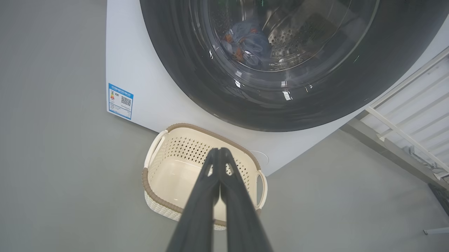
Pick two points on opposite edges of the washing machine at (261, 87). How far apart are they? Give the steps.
Physical size: about 61.5 cm
Edge pixels: (106, 87), (392, 87)
Apparent size = 392 - 106 = 286 px
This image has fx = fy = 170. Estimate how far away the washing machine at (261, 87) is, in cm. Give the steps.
Depth = focal length * physical size / apparent size = 170 * 61.5 / 286 = 36.6 cm
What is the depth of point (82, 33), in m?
0.628
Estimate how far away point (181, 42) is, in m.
0.304
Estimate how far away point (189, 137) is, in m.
0.469
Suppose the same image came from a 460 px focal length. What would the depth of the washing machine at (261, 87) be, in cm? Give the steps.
Depth = focal length * physical size / apparent size = 460 * 61.5 / 286 = 98.9 cm
